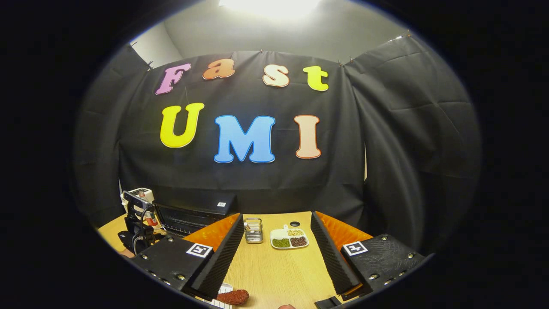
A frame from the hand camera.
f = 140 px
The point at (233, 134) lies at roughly 723 millimetres from the camera.
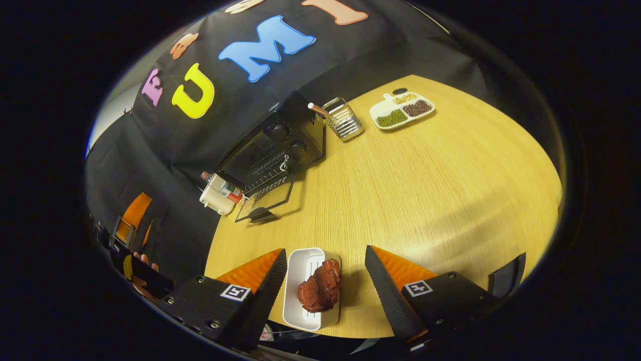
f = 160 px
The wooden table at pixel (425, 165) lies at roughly 206 millimetres from the camera.
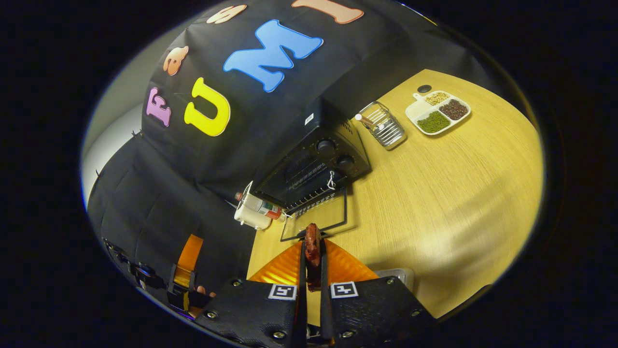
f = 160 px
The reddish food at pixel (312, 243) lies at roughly 106 millimetres from the camera.
